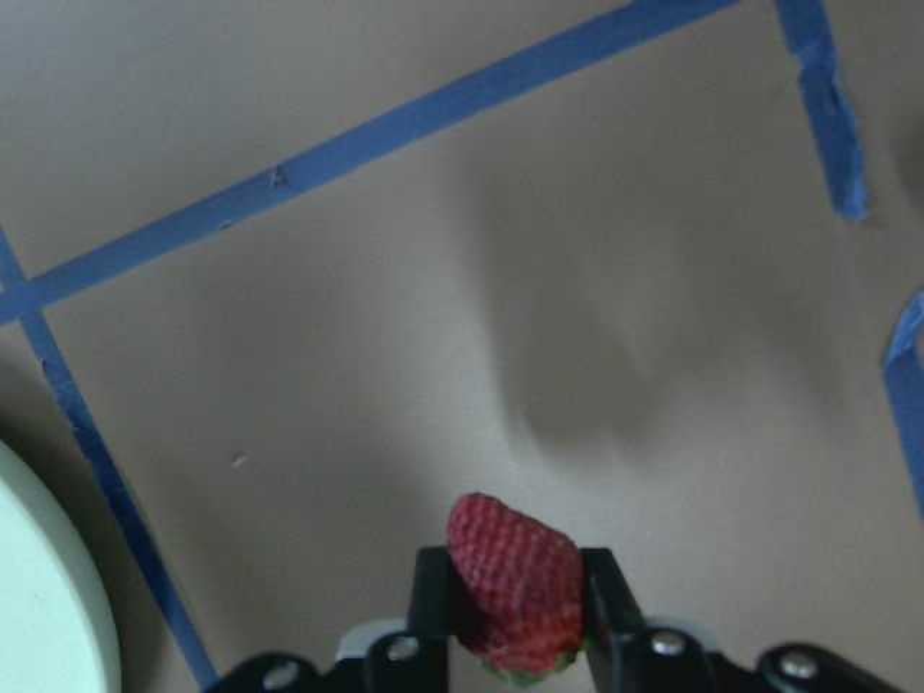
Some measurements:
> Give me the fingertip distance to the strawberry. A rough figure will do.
~1 inch
